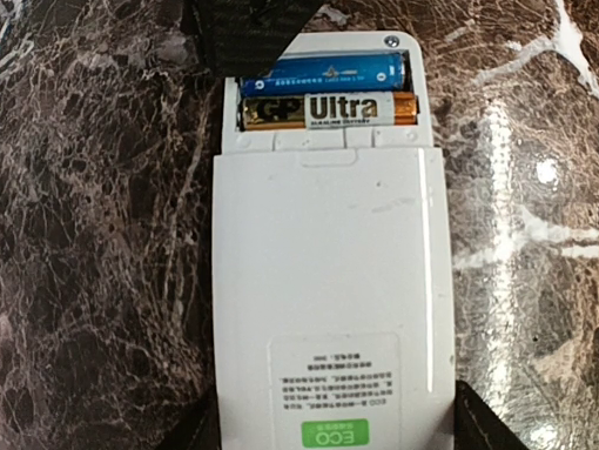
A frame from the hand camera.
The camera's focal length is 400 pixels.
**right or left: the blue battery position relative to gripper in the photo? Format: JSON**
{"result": "right"}

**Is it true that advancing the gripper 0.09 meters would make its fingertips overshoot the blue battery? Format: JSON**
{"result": true}

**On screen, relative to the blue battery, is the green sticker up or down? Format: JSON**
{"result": "down"}

